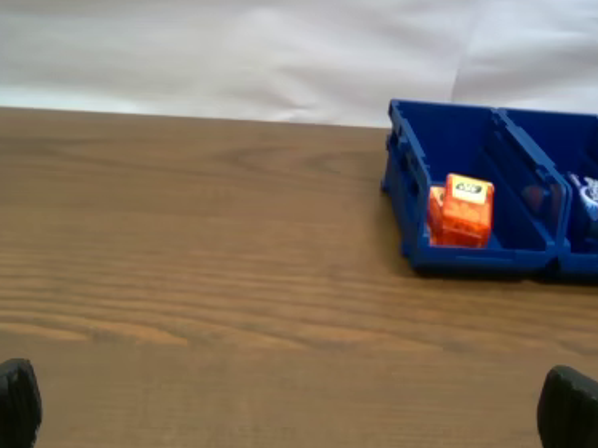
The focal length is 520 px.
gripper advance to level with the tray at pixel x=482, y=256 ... 25.8 centimetres
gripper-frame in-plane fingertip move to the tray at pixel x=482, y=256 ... 13.2 centimetres to the right, 12.8 centimetres down
